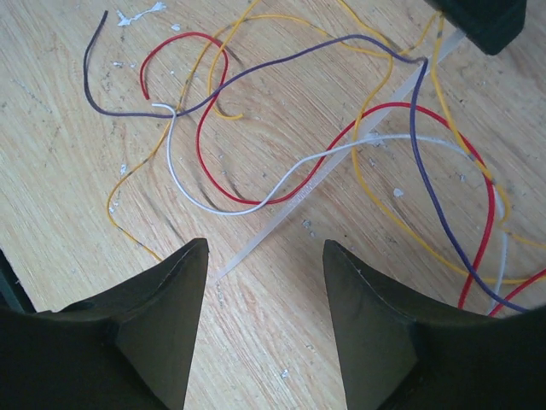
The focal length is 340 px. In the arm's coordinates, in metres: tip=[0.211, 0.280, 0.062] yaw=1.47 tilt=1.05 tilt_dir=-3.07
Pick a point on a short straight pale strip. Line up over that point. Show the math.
Short straight pale strip: pixel (450, 44)
Going straight down, the gripper lands at: (290, 250)
Error right in the picture ≈ 0.095 m
Error up in the picture ≈ 0.116 m
Picture right, in the arm's axes = (cos(yaw), sin(yaw)) = (cos(1.47), sin(1.47)) = (0.101, 0.995)
Picture up, in the arm's axes = (-sin(yaw), cos(yaw)) = (-0.995, 0.101)
Move = error right · picture right + error up · picture up = 0.095 · (0.101, 0.995) + 0.116 · (-0.995, 0.101) = (-0.106, 0.106) m
Goal = tip + move = (0.211, 0.280) + (-0.106, 0.106) = (0.105, 0.386) m
Distance to move = √((-0.106)² + 0.106²) = 0.150 m
Lined up to begin with (within 0.02 m)? 0.150 ≥ 0.02, so no
